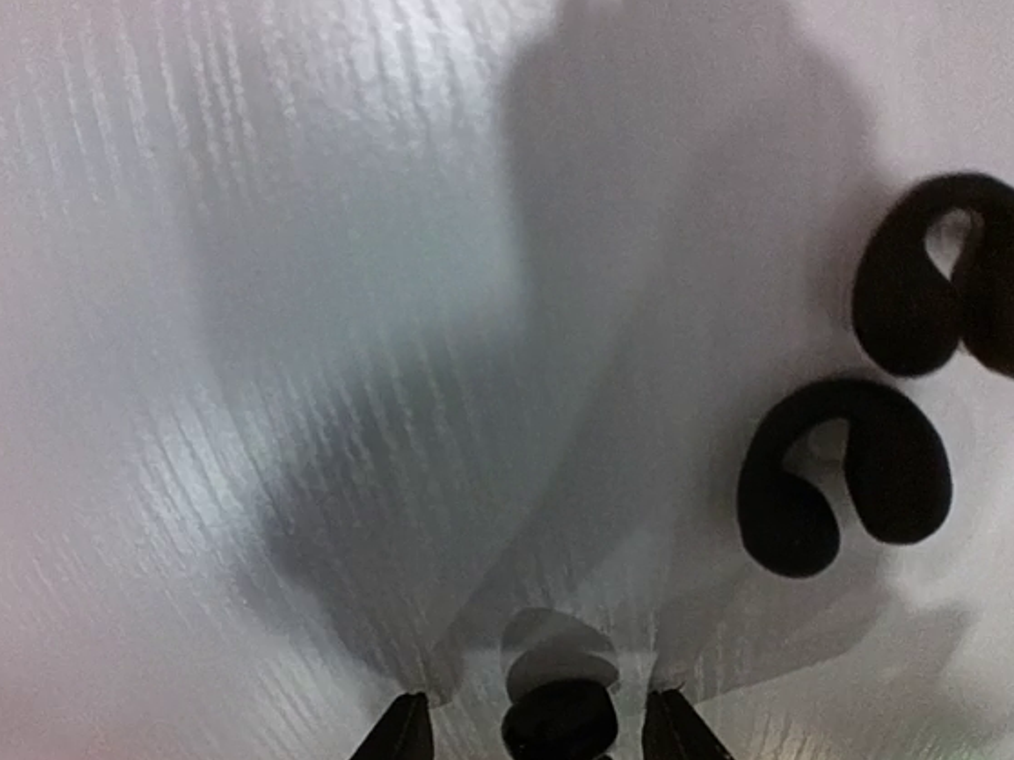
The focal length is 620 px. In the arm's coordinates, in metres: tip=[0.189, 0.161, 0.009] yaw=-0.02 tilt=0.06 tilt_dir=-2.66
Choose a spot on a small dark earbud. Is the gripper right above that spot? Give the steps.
Small dark earbud: at (1005, 302)
Spot straight below the gripper: (536, 721)
Gap right in the image ≈ 0.052 m
Gap up in the image ≈ 0.073 m
Image right, in the arm's axes = (cos(yaw), sin(yaw)) = (cos(-0.02), sin(-0.02)) = (1.000, -0.020)
Image up, in the arm's axes = (-sin(yaw), cos(yaw)) = (0.020, 1.000)
Move = gap right * image right + gap up * image up = 0.052 * (1.000, -0.020) + 0.073 * (0.020, 1.000) = (0.053, 0.072) m
Goal = tip + move = (0.189, 0.161) + (0.053, 0.072) = (0.242, 0.233) m
Distance to move = sqrt(0.053^2 + 0.072^2) = 0.089 m
Lined up (within 0.02 m)? 0.089 >= 0.02, so no
